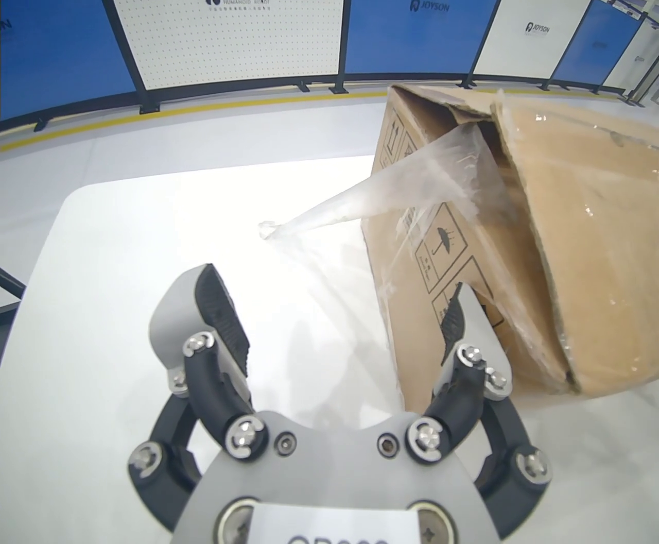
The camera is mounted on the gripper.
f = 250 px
Input: Is the distance from the camera to the spot at pixel (76, 110) greater than the distance to the spot at pixel (464, 290)? Write 1 for yes and 0 for no.
Output: 1
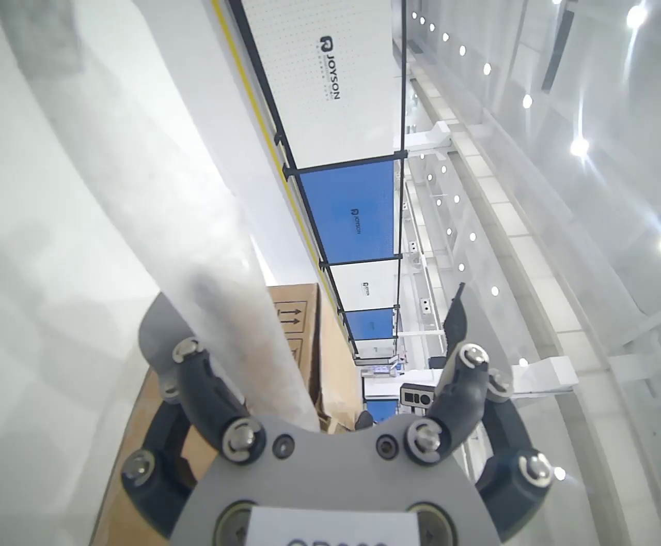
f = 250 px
Input: Is the distance from the camera to the box at (296, 321) greater than the distance to the spot at pixel (302, 73)? Write 1 for yes and 0 for no.
Output: 0
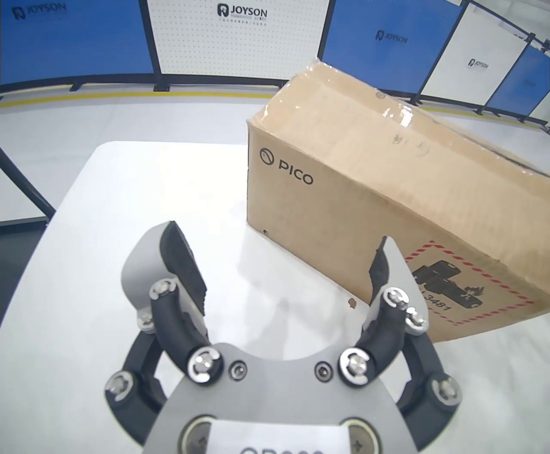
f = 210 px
Input: Is the distance from the camera to the spot at pixel (187, 328) greater than the distance to the red dashed-border label at (455, 284)? Write 1 for yes and 0 for no.
Output: 0
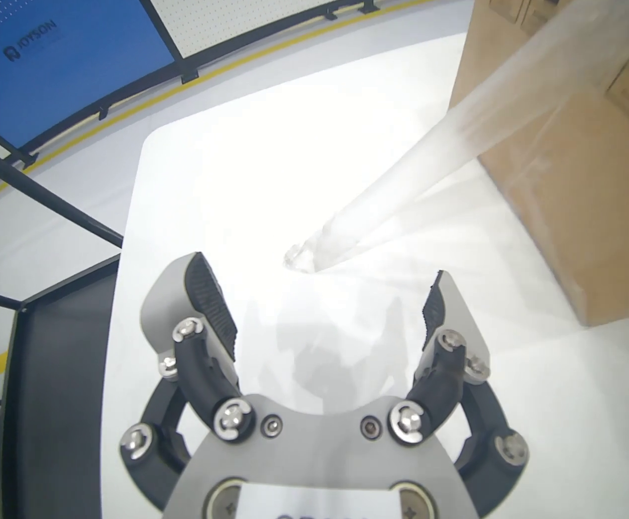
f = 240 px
Input: Is the distance from the camera to the spot at pixel (139, 328) greater than the distance to the spot at pixel (192, 213)? Write 1 for yes and 0 for no.
Output: 0
